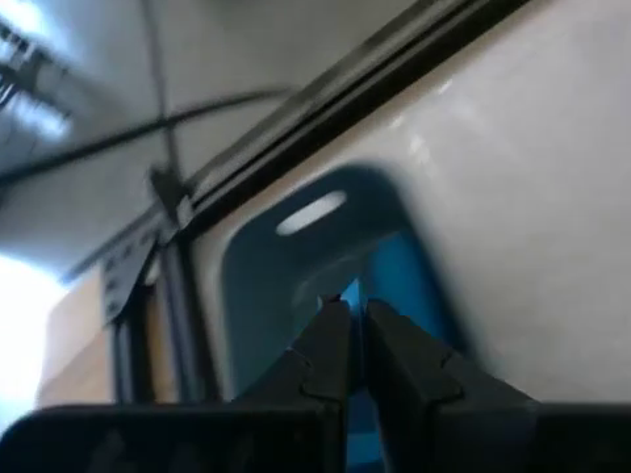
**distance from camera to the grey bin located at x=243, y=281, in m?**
0.220 meters.

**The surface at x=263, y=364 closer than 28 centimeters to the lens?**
Yes.

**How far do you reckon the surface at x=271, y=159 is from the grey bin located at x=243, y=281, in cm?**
10.8 centimeters.

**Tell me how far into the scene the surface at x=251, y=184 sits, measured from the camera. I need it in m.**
0.305 meters.

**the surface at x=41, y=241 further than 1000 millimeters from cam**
Yes.

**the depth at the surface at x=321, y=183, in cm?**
20.3 centimeters.

